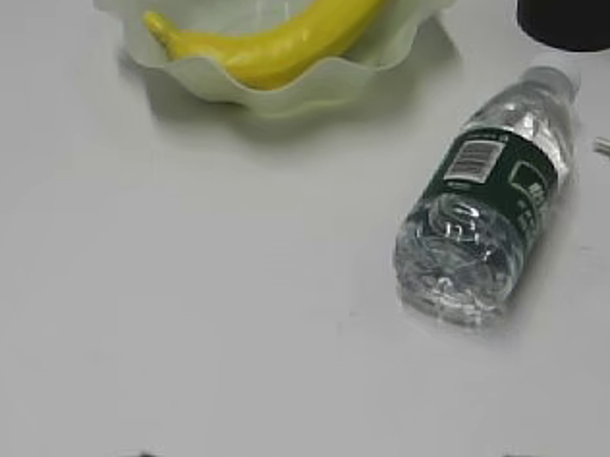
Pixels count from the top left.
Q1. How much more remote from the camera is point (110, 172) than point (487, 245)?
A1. The distance from the camera to point (110, 172) exceeds that to point (487, 245) by 122 millimeters.

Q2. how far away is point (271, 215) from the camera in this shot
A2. The camera's distance to point (271, 215) comes out to 510 millimeters.

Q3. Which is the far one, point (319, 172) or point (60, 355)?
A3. Between point (319, 172) and point (60, 355), the one lying at greater depth is point (319, 172).

